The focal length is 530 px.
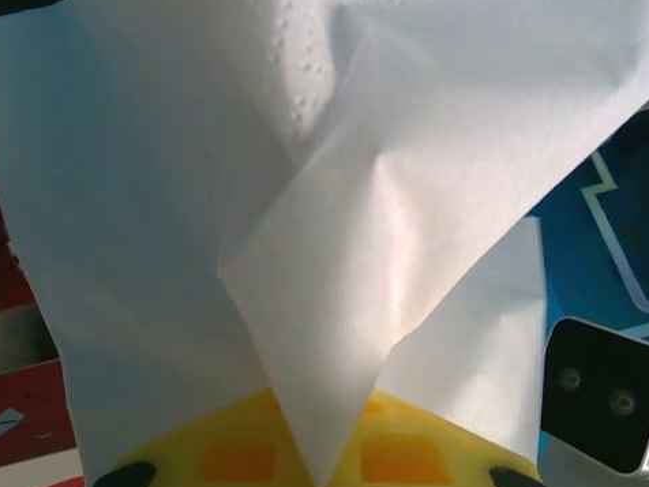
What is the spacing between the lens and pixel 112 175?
0.095m

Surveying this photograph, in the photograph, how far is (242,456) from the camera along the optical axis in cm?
7.1

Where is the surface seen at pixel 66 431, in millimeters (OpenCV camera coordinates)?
(-119, 87, 246)

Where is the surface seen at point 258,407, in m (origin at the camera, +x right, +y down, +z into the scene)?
(-0.010, 0.024, 0.079)

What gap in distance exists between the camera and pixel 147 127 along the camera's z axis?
0.290 feet

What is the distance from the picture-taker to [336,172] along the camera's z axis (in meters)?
0.068

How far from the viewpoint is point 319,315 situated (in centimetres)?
6.6

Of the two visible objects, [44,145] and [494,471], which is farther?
[44,145]

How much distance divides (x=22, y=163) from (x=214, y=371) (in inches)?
2.10

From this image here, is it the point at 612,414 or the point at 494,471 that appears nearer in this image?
the point at 494,471

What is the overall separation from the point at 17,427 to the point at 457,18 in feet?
0.940

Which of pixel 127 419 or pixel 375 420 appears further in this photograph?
pixel 127 419

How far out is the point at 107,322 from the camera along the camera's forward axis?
3.98 inches

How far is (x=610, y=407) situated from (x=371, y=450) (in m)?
0.141

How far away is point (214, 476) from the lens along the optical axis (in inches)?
2.61

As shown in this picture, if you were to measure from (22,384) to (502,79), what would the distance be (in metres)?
0.332

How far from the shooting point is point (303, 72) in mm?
68

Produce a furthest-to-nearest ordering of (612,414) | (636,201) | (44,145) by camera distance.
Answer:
(636,201), (612,414), (44,145)

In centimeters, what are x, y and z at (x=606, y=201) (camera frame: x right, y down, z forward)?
(77.0, -11.7, 145.5)

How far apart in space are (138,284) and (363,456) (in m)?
0.053

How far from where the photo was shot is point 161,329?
99 millimetres

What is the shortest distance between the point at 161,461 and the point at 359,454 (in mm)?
24

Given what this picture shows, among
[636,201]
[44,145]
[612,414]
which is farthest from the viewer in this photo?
[636,201]
